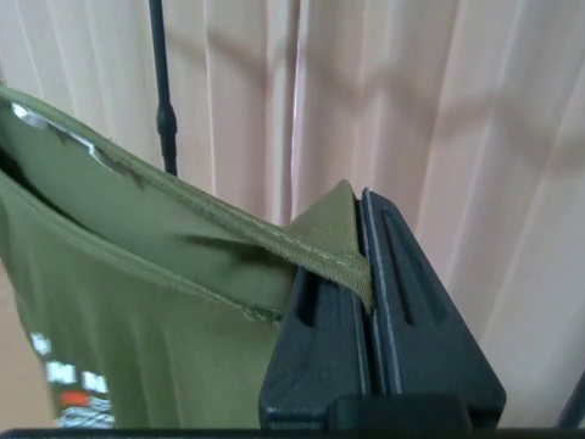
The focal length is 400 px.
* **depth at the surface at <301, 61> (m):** 0.77
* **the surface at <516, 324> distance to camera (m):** 0.75
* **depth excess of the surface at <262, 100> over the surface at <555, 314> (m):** 0.16
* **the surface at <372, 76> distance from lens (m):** 0.71
